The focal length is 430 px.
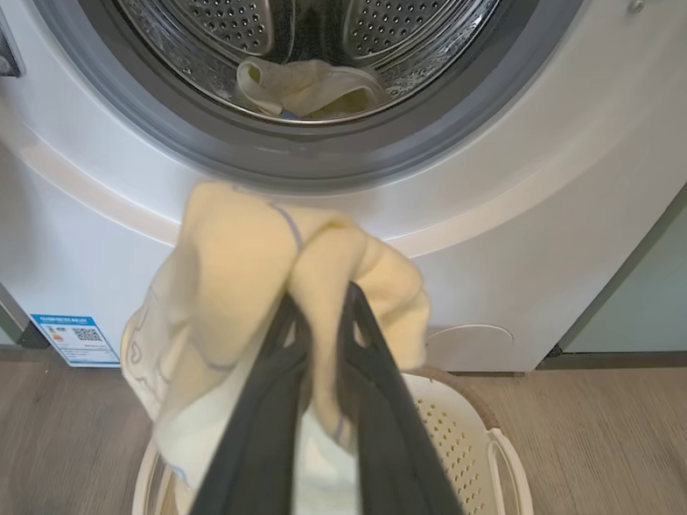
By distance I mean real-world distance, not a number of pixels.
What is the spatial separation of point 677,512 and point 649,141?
457 millimetres

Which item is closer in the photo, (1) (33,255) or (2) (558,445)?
(1) (33,255)

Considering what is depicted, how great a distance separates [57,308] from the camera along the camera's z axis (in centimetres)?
43.4

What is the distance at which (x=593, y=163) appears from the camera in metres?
0.308

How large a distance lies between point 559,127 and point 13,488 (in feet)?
2.172

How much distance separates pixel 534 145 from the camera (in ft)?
1.038

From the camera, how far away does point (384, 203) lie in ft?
1.178

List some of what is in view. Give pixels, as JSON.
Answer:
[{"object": "clothes", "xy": [241, 260]}, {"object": "drum", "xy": [191, 6]}]

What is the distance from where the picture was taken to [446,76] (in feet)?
1.060

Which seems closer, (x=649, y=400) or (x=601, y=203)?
(x=601, y=203)

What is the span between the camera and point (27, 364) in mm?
571

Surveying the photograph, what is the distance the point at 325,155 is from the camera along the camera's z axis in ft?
1.084

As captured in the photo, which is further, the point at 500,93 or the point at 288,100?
the point at 288,100

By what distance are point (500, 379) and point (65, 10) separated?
1.945ft

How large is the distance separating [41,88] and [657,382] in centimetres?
77.9

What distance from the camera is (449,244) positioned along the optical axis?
0.371m

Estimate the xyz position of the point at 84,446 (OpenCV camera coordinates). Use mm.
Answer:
(-313, 229, 511)

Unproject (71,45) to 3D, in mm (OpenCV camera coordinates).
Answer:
(-166, -129, 245)
